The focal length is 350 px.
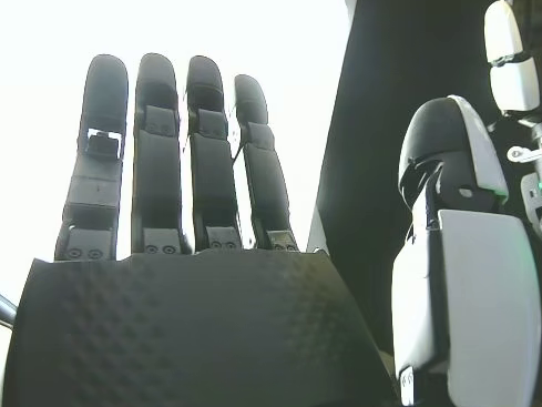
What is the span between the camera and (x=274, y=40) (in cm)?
50.1

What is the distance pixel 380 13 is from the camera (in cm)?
56.4

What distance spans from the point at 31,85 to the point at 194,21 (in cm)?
19.2

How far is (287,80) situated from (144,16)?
0.22 metres

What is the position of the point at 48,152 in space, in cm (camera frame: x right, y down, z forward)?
(-24.6, -5.6, 39.5)

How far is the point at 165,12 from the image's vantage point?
40.6 cm

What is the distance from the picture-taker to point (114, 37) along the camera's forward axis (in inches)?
15.20

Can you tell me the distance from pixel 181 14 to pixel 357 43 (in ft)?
1.01

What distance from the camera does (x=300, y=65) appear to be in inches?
21.41

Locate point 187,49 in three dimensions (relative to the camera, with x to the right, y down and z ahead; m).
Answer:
(-0.101, -0.189, 0.440)

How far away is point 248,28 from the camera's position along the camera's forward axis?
18.60 inches

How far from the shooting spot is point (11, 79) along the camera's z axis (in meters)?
0.35

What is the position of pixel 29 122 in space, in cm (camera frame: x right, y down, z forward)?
(-25.2, -8.4, 37.2)

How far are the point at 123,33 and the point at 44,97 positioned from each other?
107mm

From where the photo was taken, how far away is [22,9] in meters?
0.33

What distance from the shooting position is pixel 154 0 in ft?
1.29
